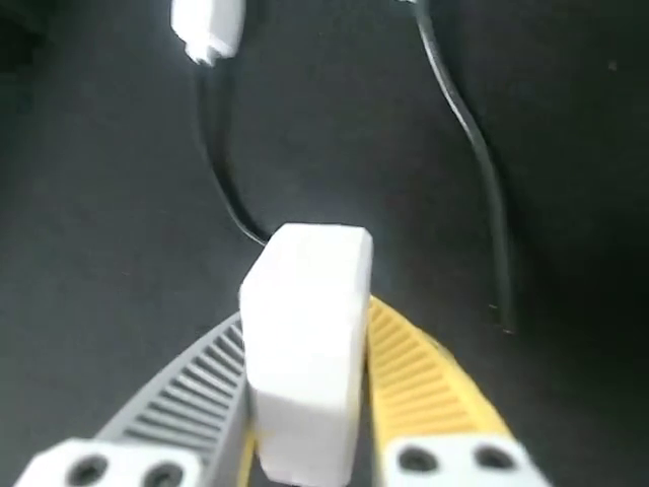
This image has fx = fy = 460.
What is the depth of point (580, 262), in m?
0.149
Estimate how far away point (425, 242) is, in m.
0.176
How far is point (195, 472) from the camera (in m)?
0.070
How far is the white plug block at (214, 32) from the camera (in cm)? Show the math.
Actual span ≈ 3.2 cm
Edge pixels: (175, 32), (241, 32)
Span in the image = 241 − 175 = 66 px
Distance = focal length × actual span / span in the image = 460 × 3.2 / 66 = 22.3 cm
